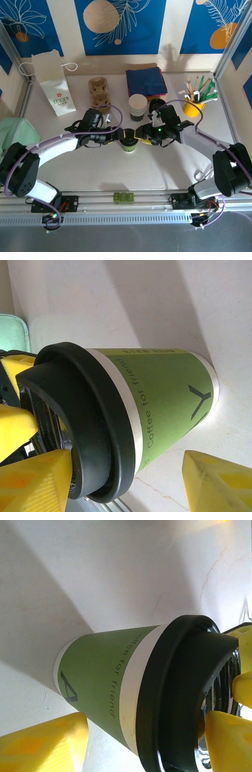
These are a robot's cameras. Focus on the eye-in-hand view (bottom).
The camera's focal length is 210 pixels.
Operator: Tell me whether the black lid at (183, 693) is left or right of the end effector.
(1) right (2) left
Robot: 1
Operator: How far does the black lid at (183, 693) lie from the point of view of this shot?
(1) 4.3 cm (2) 2.3 cm (3) 8.0 cm
Robot: 3
